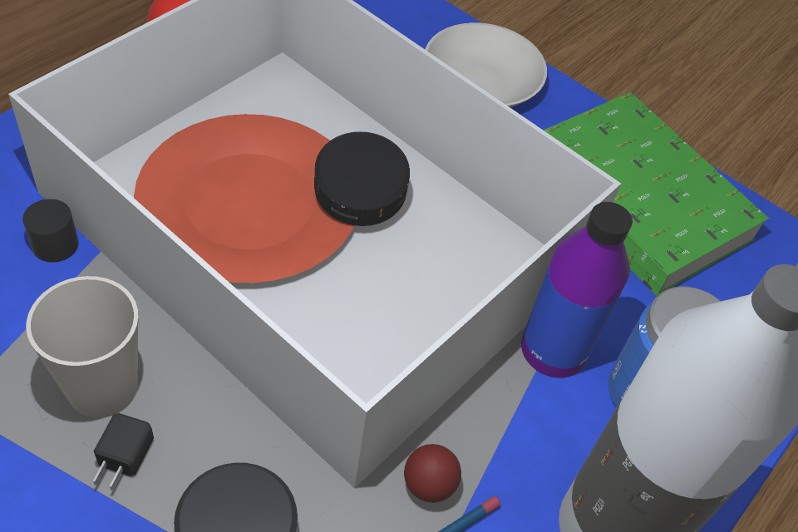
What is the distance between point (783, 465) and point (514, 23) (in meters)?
1.331

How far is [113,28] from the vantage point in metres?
1.119

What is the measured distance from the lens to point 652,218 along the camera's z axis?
867mm

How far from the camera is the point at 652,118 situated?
949mm

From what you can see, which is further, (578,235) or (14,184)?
(14,184)

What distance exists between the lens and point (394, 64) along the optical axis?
878mm

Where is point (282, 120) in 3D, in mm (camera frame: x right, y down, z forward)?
(-113, -141, 916)

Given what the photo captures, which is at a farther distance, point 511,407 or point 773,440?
point 511,407

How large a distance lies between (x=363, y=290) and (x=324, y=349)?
7.0 centimetres

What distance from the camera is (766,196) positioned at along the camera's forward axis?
7.325 ft

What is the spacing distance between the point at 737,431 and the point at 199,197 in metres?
0.530

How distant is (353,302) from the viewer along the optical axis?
31.98 inches

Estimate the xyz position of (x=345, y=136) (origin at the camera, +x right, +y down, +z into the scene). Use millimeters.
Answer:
(-48, -117, 852)

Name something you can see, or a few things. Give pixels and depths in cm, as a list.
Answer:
- can (361, 178): 83.0 cm
- plug (122, 446): 68.6 cm

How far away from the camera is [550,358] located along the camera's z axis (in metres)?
0.771

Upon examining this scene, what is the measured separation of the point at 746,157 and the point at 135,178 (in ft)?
5.949

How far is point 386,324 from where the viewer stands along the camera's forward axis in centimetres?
80.2
